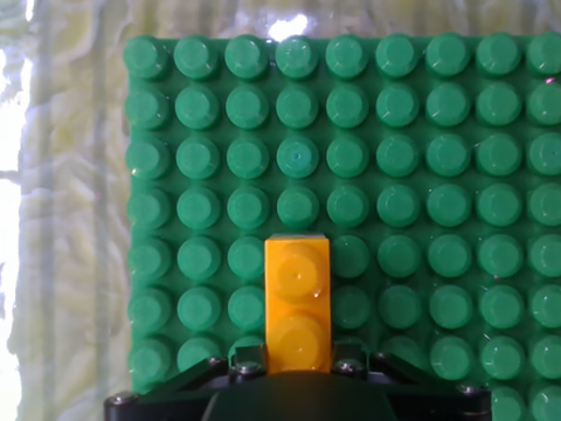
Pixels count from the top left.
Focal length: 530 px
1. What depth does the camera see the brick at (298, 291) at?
0.240 meters
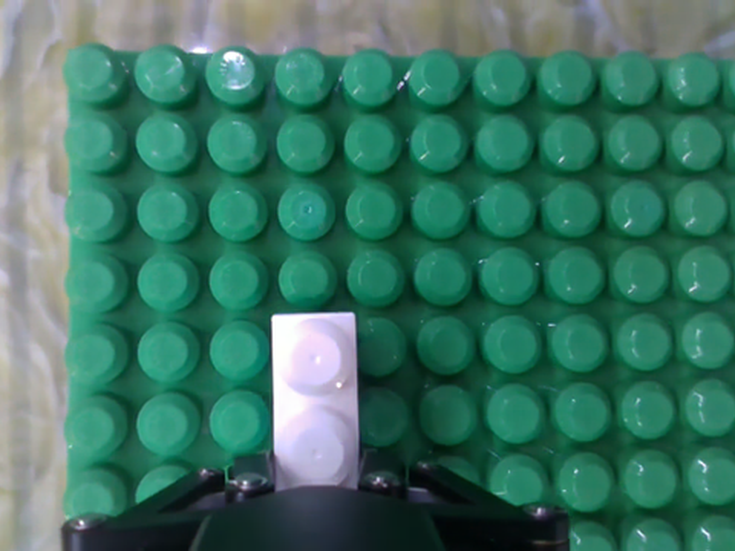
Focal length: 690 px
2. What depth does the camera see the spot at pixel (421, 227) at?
0.322 meters
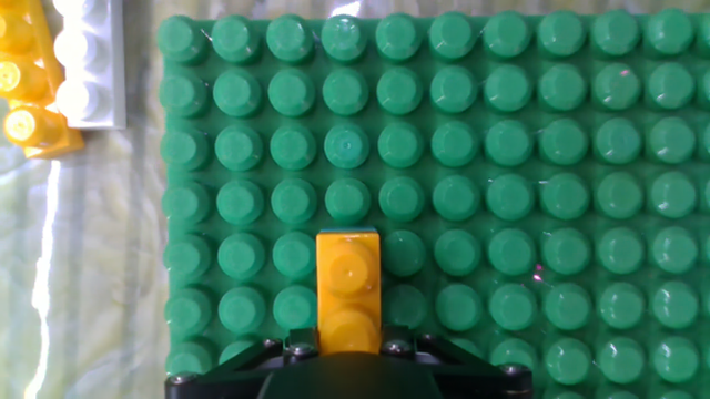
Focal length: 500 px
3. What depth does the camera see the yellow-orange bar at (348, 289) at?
0.190 meters
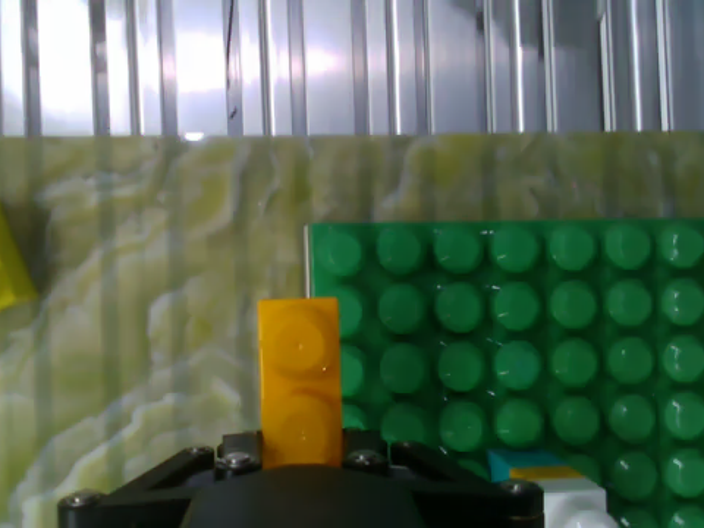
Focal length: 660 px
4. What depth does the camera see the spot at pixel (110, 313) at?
0.392 meters
